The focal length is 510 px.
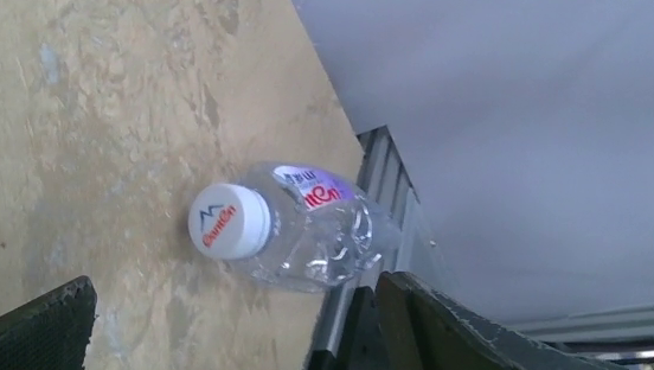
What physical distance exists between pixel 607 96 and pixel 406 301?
1.320 feet

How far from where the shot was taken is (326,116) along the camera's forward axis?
0.409 meters

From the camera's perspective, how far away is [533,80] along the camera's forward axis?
1.498 feet

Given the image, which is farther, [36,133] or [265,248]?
[265,248]

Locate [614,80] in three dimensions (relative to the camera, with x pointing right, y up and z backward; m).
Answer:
(0.234, 0.086, -0.443)

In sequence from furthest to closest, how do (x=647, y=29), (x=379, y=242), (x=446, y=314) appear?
(x=647, y=29) > (x=379, y=242) > (x=446, y=314)

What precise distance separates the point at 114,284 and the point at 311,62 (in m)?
0.271

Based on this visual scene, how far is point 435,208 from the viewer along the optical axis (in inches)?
22.09

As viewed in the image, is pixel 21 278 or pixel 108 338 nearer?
pixel 21 278

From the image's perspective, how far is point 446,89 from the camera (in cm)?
47.9

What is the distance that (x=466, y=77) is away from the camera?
46.8 centimetres

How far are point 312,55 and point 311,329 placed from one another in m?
0.218

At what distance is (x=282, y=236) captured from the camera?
22.5 cm

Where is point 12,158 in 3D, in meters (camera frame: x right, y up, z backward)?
(-0.104, 0.009, -0.158)

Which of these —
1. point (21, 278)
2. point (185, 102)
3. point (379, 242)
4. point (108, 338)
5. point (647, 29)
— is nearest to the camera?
point (21, 278)

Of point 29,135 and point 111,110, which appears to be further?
point 111,110

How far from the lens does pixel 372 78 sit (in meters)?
0.488

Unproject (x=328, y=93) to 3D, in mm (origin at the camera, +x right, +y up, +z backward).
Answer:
(0, 76, -425)

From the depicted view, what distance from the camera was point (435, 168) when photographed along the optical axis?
0.532 meters

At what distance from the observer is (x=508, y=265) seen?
1.901 ft

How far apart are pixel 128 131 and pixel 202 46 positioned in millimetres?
85

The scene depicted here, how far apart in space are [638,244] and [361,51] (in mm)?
331

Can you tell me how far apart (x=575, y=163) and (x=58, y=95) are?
0.453 meters
